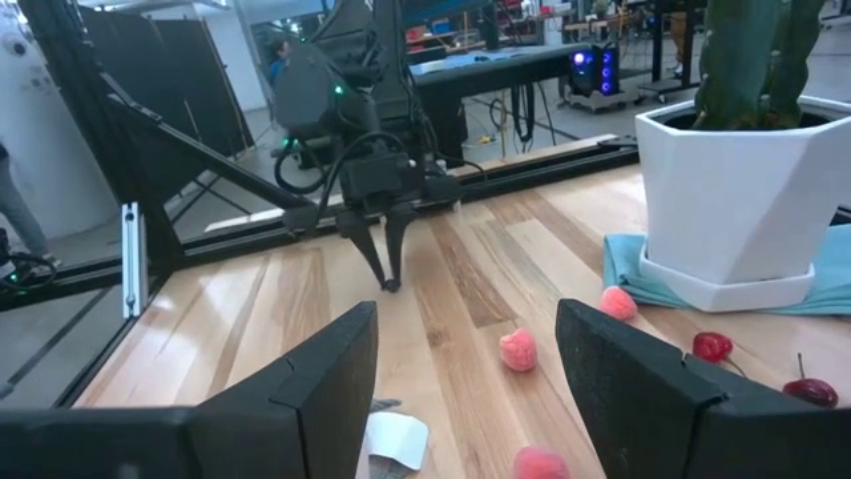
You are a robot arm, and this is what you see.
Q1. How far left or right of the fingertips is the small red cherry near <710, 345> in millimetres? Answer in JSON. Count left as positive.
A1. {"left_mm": -182}

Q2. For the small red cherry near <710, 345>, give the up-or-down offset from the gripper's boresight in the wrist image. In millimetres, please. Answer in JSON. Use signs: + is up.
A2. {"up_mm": -112}

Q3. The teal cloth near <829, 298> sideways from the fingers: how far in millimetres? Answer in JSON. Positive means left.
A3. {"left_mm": -288}

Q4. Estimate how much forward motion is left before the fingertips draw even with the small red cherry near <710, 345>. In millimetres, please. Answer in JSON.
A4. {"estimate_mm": 153}

